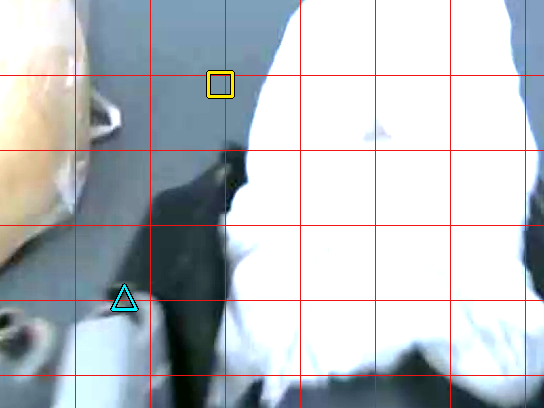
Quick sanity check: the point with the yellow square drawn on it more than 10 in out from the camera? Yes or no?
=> No.
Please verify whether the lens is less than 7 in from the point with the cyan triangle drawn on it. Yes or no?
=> Yes.
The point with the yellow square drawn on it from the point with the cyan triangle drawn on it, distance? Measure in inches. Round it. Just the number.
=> 3
